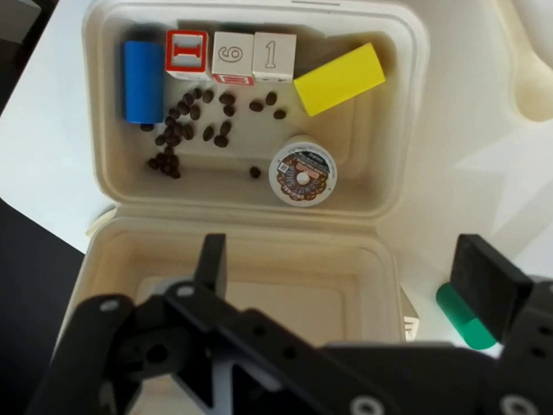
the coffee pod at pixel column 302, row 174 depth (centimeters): 31.3
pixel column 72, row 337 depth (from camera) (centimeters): 9.3
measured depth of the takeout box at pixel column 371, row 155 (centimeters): 34.8
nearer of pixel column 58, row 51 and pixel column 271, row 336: pixel column 271, row 336
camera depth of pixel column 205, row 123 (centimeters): 35.1
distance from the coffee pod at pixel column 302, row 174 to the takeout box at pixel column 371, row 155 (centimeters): 7.1
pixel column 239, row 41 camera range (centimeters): 30.6
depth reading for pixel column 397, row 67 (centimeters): 31.5
